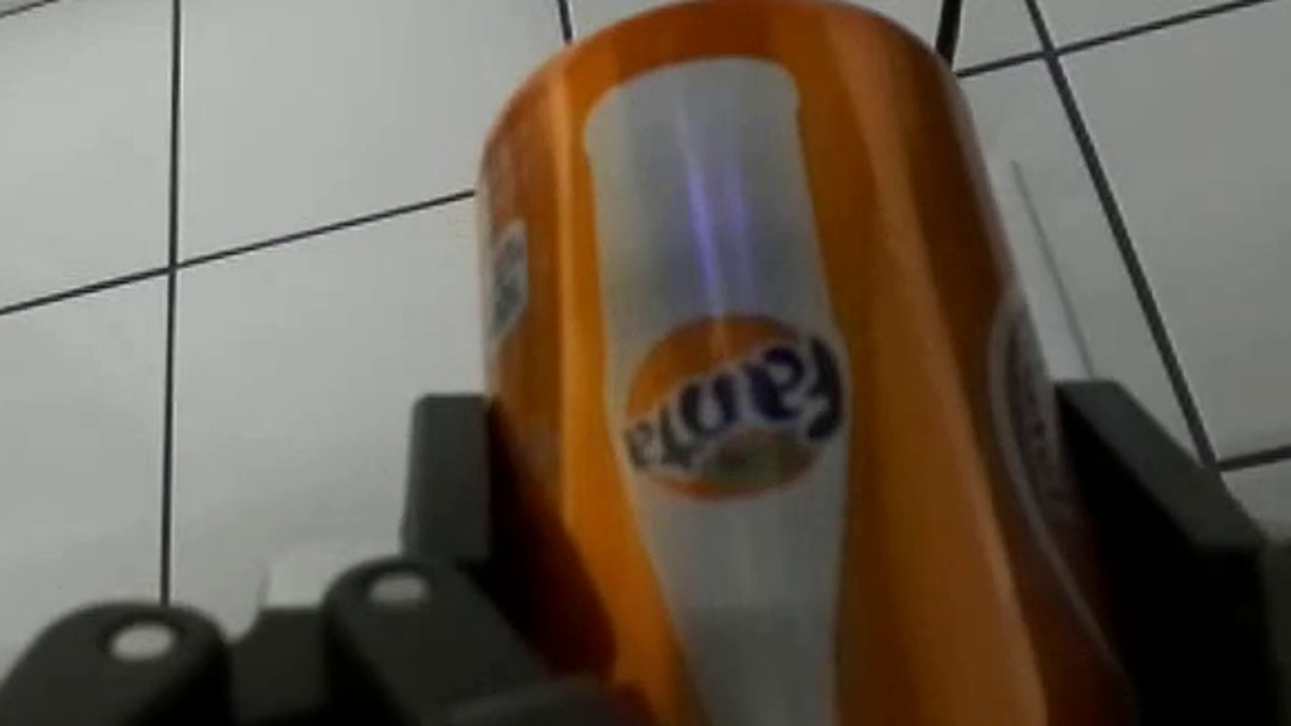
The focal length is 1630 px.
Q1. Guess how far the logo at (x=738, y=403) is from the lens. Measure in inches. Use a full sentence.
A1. From the look of it, the logo at (x=738, y=403) is 5 inches from the camera.

